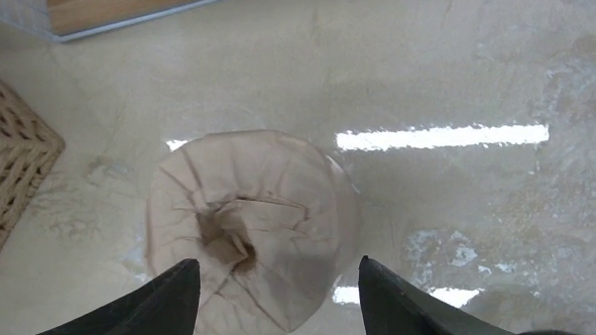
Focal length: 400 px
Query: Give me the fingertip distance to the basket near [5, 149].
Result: 10.1 in away.
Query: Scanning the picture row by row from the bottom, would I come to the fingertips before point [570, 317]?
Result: No.
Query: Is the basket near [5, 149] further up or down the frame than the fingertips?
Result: In the frame, the basket near [5, 149] appears further up.
